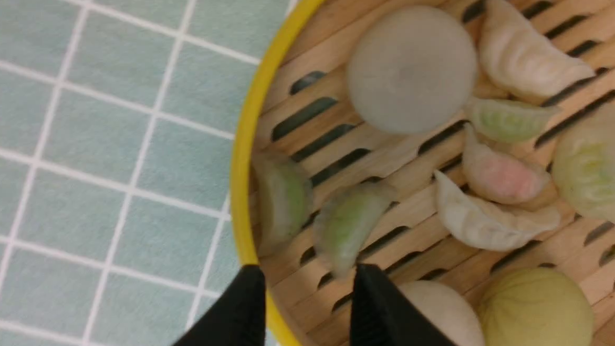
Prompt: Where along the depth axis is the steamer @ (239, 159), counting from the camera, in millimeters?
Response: 191 millimeters

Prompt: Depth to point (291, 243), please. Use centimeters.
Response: 22.5 centimeters

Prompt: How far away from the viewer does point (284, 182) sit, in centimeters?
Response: 20.8 centimeters

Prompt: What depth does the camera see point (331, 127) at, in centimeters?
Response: 22.6 centimeters

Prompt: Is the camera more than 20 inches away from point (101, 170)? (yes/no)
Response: no

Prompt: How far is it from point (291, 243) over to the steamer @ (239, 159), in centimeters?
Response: 5.6 centimeters

